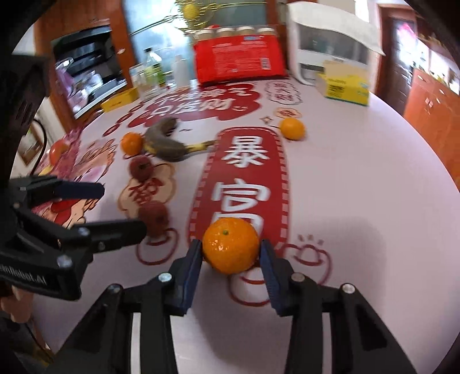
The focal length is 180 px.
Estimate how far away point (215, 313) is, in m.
0.107
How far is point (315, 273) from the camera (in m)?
0.116
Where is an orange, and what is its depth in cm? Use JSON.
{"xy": [230, 247], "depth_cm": 10.4}
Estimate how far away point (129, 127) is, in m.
0.347
